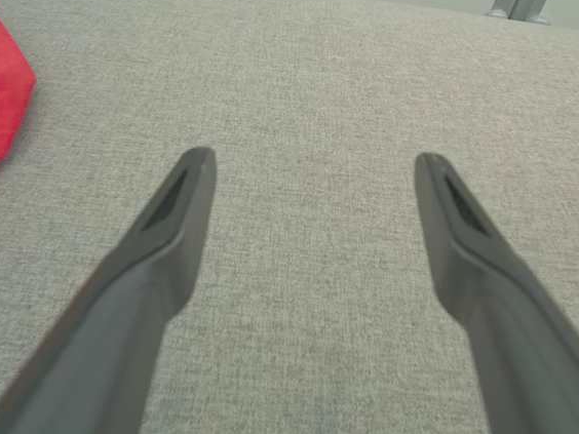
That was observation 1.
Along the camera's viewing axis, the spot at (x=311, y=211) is 214 mm out.
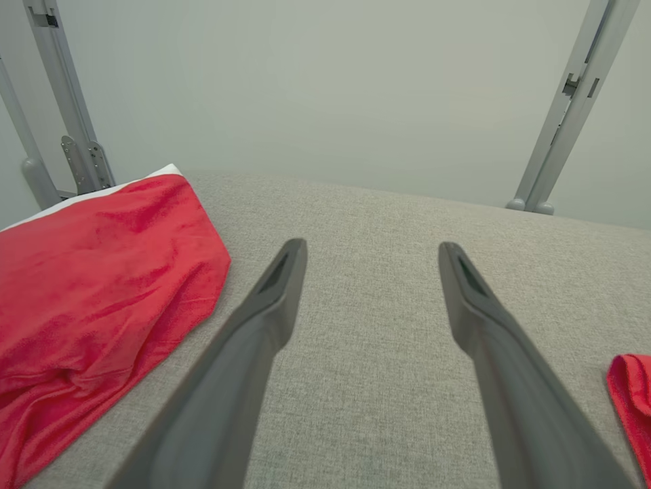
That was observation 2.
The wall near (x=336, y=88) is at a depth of 617 mm.
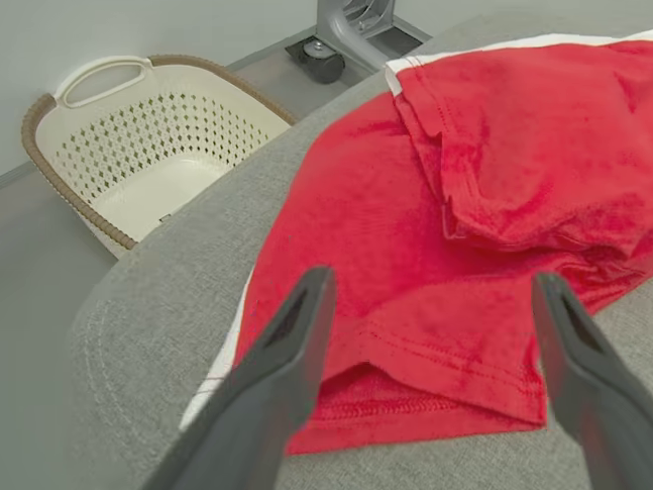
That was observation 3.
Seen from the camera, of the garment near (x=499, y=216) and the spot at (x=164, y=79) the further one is the spot at (x=164, y=79).
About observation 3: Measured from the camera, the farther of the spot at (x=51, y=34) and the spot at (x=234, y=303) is the spot at (x=51, y=34).
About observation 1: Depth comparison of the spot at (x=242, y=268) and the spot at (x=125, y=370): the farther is the spot at (x=242, y=268).
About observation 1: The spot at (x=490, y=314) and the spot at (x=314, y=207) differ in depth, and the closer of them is the spot at (x=490, y=314).
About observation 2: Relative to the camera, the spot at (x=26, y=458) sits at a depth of 163 mm.
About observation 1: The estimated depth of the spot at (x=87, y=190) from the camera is 210 mm.
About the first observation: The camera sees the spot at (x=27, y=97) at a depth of 223 mm.
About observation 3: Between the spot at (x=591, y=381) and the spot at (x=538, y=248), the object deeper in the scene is the spot at (x=538, y=248).
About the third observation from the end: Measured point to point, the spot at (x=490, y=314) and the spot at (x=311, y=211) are 142 mm apart.
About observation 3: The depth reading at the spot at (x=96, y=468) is 220 mm.
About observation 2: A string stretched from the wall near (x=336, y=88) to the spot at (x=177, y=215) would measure 456 mm.
